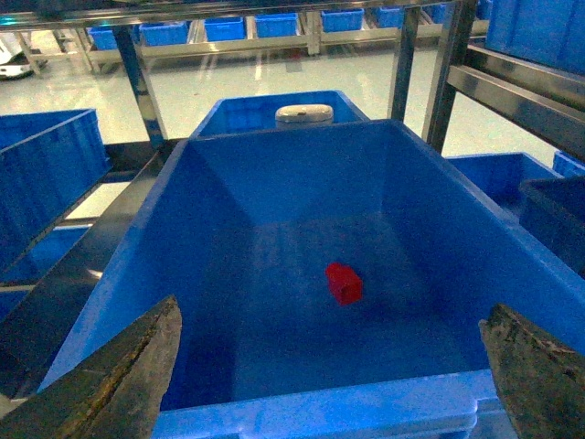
Q1. How far is the red block at pixel [345, 282] from where the picture was taken?
(A) 478 millimeters (B) 69 millimeters (C) 131 millimeters (D) 250 millimeters
A1. A

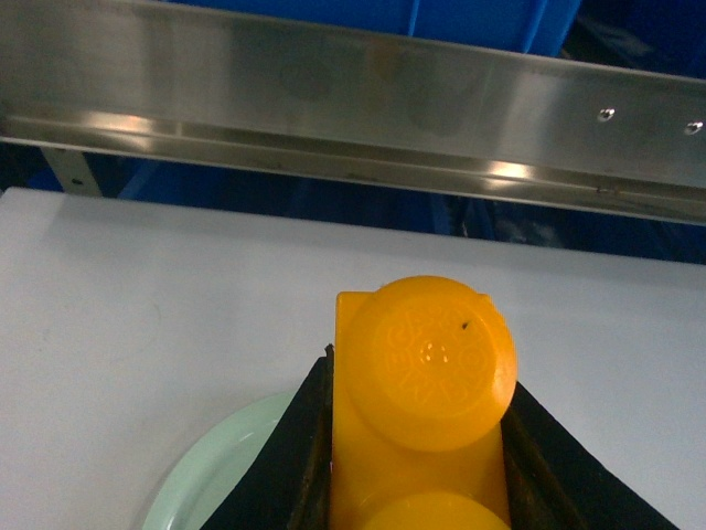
Q2. How far is the green plate at pixel [221, 475] from where the picture was taken?
(A) 400 millimeters (B) 628 millimeters (C) 987 millimeters (D) 255 millimeters
A2. D

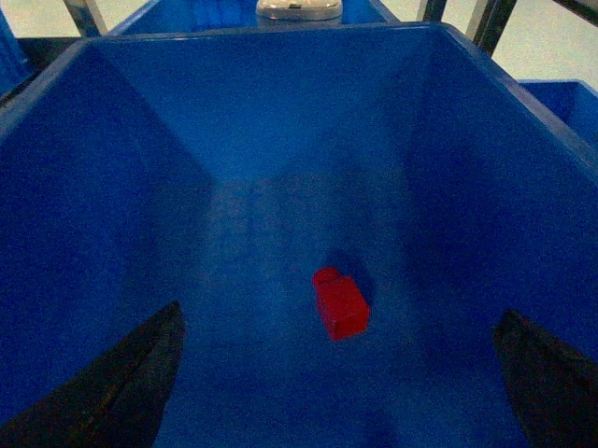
Q3. How far is the block at pixel [340, 304] from where the picture was taken?
(A) 301 millimeters (B) 574 millimeters
A3. A

